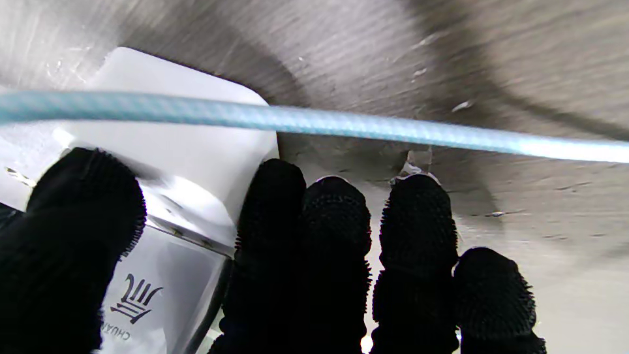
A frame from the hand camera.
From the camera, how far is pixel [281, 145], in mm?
~110 mm
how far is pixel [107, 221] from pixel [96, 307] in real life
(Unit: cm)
~1.6 cm
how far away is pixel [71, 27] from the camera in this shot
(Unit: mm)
~98 mm
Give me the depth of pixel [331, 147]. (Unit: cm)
~10.1 cm
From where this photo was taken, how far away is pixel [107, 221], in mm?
~69 mm
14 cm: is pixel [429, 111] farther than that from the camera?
no
